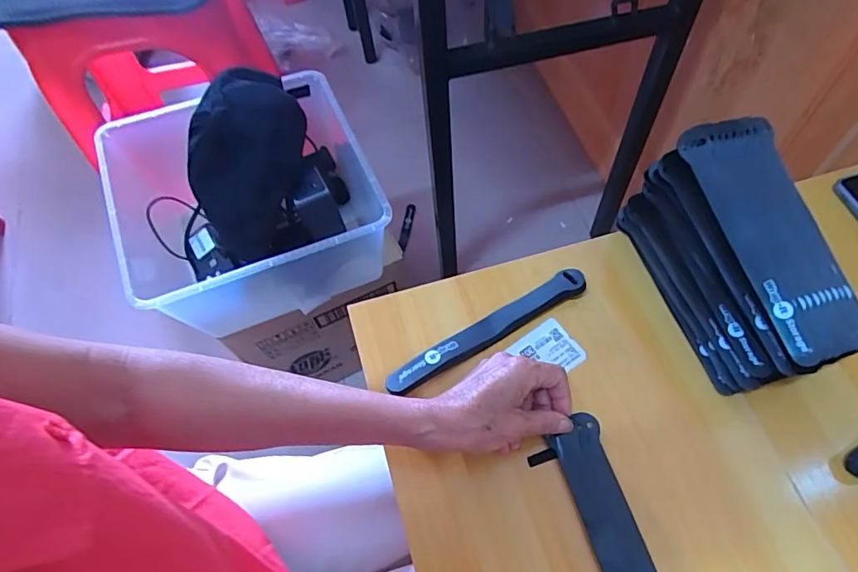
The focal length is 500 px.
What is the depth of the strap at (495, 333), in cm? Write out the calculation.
Opposite edges: (385, 388), (584, 276)
Actual size ≈ 19.9 cm
Apparent size = sqrt((584 - 385)^2 + (388 - 276)^2) = 228 px
Distance from the camera = focal length * actual size / apparent size = 500 * 19.9 / 228 = 43.6 cm
